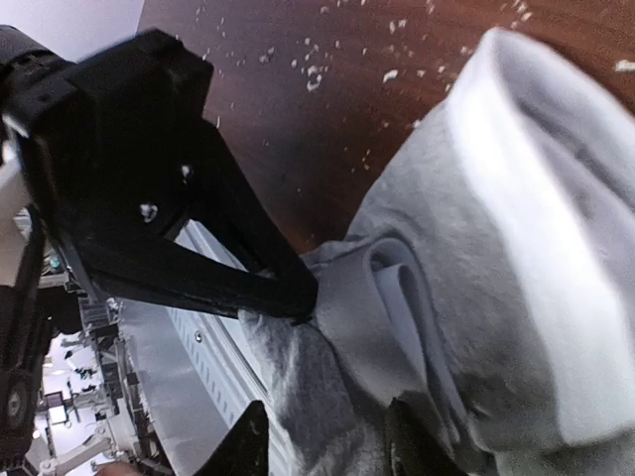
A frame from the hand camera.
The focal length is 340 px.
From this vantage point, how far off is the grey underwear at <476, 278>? Roughly 87 mm
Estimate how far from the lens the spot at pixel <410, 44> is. Roughly 104 mm
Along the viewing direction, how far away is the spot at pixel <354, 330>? Roughly 100 mm
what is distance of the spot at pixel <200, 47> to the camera Roughly 244 mm
